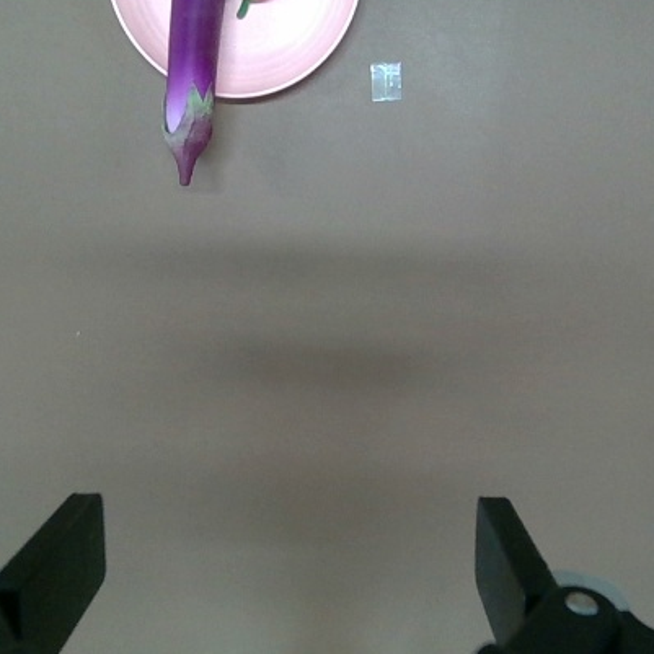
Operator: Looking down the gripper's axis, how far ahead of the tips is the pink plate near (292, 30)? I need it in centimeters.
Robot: ~36.5 cm
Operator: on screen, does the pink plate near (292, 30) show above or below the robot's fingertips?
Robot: above
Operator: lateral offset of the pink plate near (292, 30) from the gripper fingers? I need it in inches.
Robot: 0.9 in to the left
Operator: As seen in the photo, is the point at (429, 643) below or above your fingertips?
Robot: below
